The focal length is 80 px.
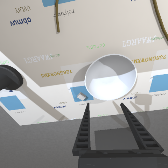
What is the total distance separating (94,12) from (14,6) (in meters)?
0.191

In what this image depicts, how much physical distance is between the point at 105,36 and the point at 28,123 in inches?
20.63

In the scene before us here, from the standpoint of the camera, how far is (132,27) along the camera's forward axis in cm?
20.6

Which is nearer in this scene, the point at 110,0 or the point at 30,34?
the point at 110,0

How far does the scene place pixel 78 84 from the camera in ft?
0.994

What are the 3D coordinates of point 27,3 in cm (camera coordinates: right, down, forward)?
(-13.1, -19.1, 19.6)

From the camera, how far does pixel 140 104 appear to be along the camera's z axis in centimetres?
34.0

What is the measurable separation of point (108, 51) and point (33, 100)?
349mm

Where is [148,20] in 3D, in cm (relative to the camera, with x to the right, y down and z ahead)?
(16.9, -16.5, 19.7)

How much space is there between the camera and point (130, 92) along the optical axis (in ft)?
1.023

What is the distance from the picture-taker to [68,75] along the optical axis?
0.934 ft

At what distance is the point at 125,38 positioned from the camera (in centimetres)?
21.9

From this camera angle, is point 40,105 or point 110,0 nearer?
point 110,0

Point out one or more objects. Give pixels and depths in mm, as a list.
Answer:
- block (81, 96): 309 mm
- bowl (110, 77): 277 mm

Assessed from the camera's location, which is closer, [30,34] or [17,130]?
[30,34]

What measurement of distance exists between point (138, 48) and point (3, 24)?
0.373 metres

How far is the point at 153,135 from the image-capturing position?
1920mm

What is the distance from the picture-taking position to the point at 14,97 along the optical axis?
346mm
